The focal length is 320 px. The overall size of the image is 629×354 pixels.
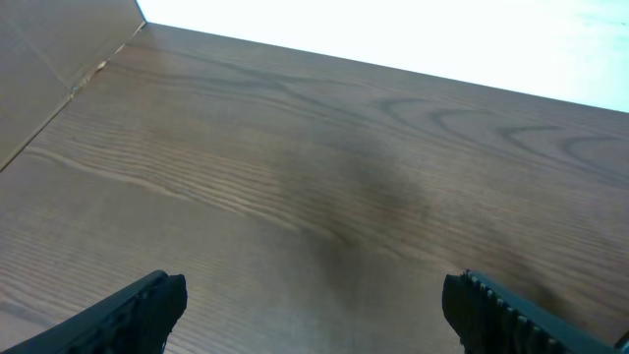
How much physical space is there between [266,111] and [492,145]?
36.6 centimetres

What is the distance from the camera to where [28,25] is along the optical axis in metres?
0.473

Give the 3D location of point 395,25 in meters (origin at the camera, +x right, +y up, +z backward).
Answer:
(0.130, 0.252, -0.525)

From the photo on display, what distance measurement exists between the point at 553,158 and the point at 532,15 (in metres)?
0.213

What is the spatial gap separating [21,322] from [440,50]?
692mm

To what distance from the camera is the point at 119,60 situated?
607 millimetres

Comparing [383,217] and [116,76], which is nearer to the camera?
[383,217]

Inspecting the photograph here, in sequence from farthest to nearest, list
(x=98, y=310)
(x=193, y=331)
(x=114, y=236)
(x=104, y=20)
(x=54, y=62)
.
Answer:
(x=104, y=20) > (x=54, y=62) > (x=114, y=236) > (x=193, y=331) > (x=98, y=310)

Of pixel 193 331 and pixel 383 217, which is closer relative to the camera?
pixel 193 331

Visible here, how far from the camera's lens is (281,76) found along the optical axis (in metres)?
0.581

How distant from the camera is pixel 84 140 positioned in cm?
50.6

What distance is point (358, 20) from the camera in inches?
21.17

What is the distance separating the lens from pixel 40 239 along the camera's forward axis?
1.371 ft

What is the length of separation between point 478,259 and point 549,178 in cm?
18.3

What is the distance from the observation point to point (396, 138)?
0.505m

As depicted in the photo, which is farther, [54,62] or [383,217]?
[54,62]

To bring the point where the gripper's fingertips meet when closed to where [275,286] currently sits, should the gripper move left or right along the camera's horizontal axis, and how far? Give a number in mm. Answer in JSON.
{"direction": "left", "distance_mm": 49}

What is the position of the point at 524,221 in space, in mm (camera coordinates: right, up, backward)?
(281, -60, -428)

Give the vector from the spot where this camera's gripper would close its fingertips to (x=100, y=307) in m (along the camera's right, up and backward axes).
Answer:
(-0.045, 0.006, 0.028)

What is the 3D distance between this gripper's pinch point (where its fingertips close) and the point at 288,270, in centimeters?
31.3

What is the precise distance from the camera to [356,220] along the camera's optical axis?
1.414ft

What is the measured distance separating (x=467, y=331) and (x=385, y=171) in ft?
1.296

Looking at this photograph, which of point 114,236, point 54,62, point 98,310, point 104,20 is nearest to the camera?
point 98,310

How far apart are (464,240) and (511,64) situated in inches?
12.44

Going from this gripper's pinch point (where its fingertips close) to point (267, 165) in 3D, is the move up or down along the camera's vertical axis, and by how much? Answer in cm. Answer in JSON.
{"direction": "up", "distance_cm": 5.1}

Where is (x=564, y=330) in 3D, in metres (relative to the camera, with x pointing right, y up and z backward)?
(0.049, -0.030, -0.063)

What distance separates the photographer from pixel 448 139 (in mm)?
504
